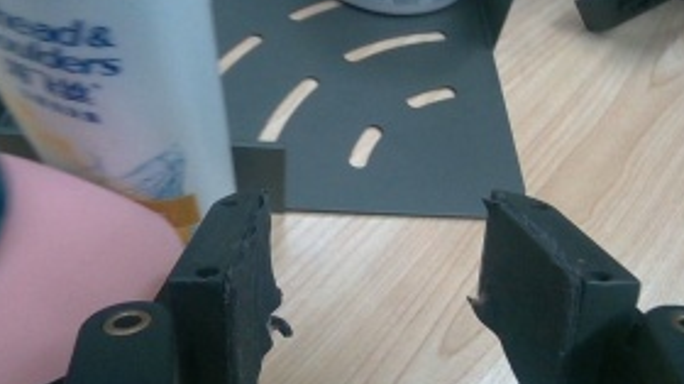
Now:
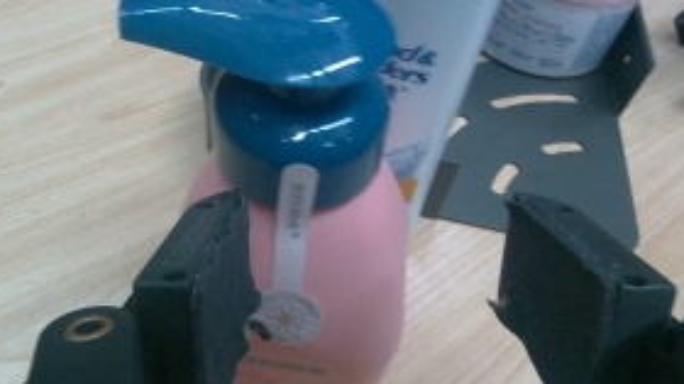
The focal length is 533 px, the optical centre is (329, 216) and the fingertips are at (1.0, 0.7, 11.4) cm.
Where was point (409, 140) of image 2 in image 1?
[145, 153]
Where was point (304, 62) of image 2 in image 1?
out of view
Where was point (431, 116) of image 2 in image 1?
[163, 113]
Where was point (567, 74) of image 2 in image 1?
[431, 8]
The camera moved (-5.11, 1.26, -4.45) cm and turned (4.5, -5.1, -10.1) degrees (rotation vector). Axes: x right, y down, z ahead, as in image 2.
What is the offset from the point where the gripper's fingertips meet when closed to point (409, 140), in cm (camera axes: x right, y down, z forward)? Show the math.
Same point in image 1: (145, 153)
Lens distortion: small
With the camera's turn undone = (145, 153) rotated by (-4.5, 5.1, 10.1) degrees = (207, 170)
Parallax in x = 207 - 409 = -202 px
Pixels from centre = 207 - 329 = -122 px
Depth = (focal length · move right - pixels from centre · move ahead) / parallax = (533 · (-5.11) - (-122) · (-4.45)) / (-202) = (-2723.63 - 542.9) / (-202) = -3266.53 / (-202) = 16.2 cm
Right of the camera = (x - centre x) · depth / focal length = (409 - 329) · 16.2 / 533 = 2.4 cm
Down from the camera = (y - centre y) · depth / focal length = (140 - 216) · 16.2 / 533 = -2.3 cm
From the fingertips = (right, down, depth) - fingertips = (2.4, -2.3, 16.2) - (1.0, 0.7, 11.4) = (1.4, -3.0, 4.8) cm
Would closing now pinch that exact spot? no
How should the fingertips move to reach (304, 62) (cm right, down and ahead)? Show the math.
Same point in image 1: out of view, so can't triangulate
Estimated depth ≈ 8.7 cm
Right of the camera = (x - centre x) · depth / focal length = (304 - 329) · 8.7 / 533 = -0.4 cm
Down from the camera = (y - centre y) · depth / focal length = (62 - 216) · 8.7 / 533 = -2.5 cm
From the fingertips = (right, down, depth) - fingertips = (-0.4, -2.5, 8.7) - (1.0, 0.7, 11.4) = (-1.4, -3.2, -2.7) cm
Would closing now pinch that exact spot? no
